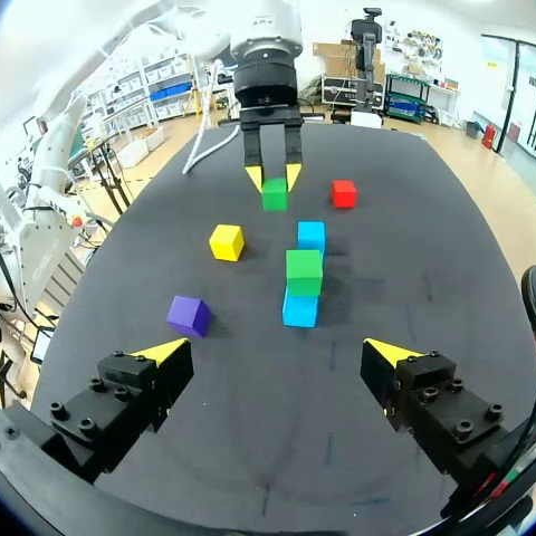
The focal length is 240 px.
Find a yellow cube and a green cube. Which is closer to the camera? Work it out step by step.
Yellow cube: pixel (227, 242), depth ≈ 26.0 cm
Green cube: pixel (304, 262), depth ≈ 19.7 cm
Compare the depths: 19.7 < 26.0
Answer: green cube
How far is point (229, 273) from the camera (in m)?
0.270
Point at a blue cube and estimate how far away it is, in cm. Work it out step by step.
Location: (298, 307)
Opposite edges: (282, 307), (316, 310)
Apparent size = √((316 - 282)² + (310 - 307)²) = 34 px
Real size ≈ 3.0 cm
Depth = focal length · real size / apparent size = 240 · 3.0 / 34 = 21.2 cm
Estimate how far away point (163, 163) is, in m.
2.246
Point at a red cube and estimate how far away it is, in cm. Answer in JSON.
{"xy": [343, 189], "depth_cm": 32.1}
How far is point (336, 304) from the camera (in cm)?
23.7
